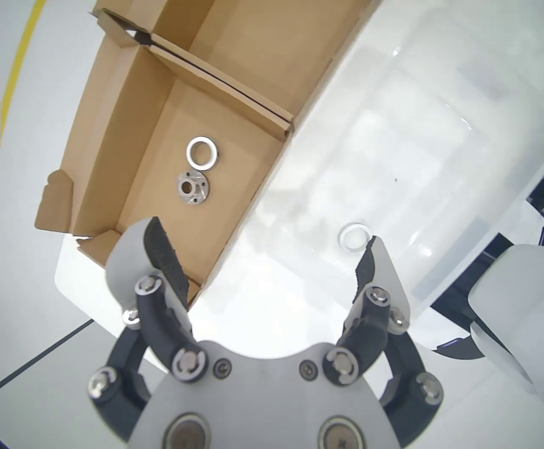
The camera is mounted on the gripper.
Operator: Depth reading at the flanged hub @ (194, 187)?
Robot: 310 millimeters
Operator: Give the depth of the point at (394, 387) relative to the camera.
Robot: 65 millimeters
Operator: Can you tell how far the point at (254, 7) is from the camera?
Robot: 266 millimeters
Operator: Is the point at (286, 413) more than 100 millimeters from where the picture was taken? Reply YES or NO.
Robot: NO
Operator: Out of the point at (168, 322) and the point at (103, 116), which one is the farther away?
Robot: the point at (103, 116)
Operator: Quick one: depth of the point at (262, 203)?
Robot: 320 millimeters
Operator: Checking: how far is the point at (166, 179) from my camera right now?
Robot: 338 millimeters
